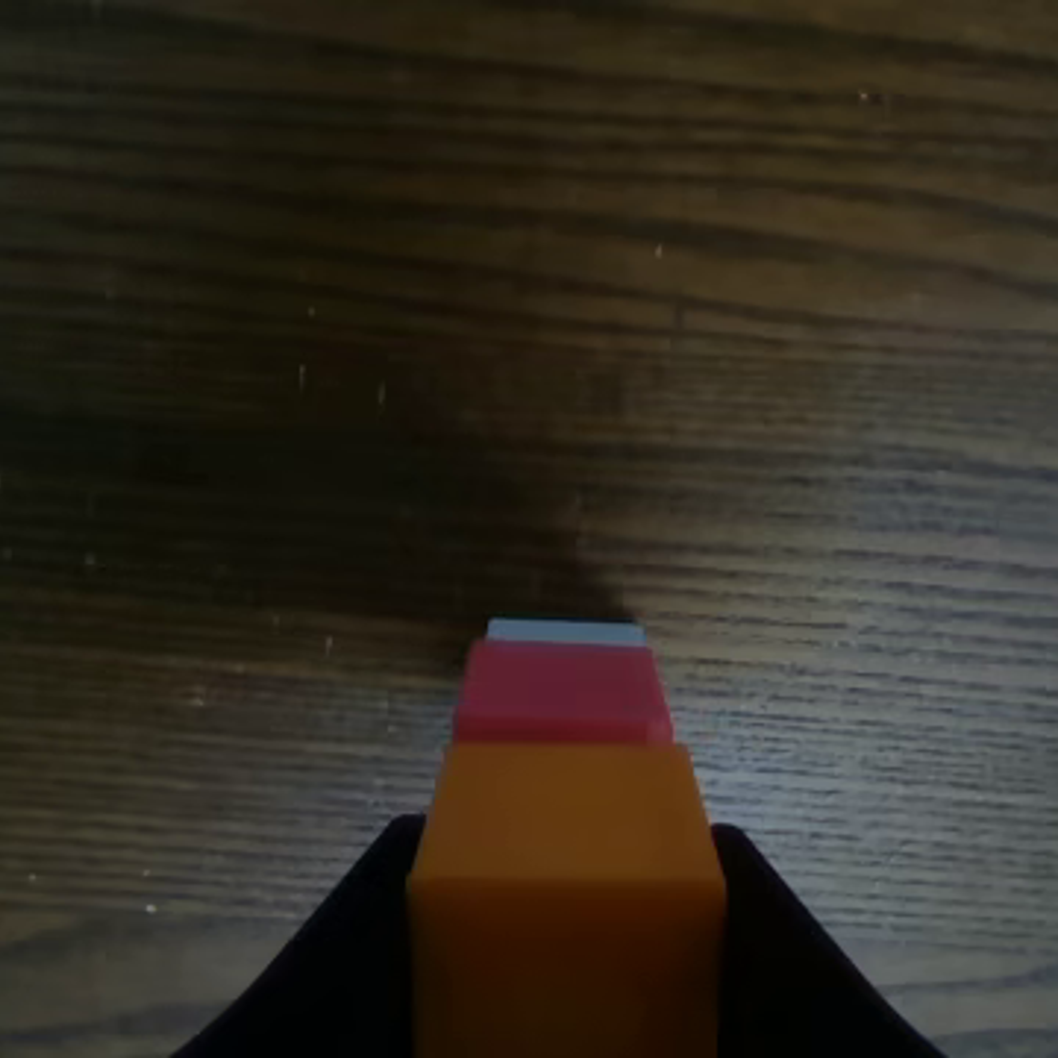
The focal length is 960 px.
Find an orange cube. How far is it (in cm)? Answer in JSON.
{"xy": [565, 886], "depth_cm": 7.8}
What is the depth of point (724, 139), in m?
0.147
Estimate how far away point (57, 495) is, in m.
0.157
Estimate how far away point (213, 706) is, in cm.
16.4
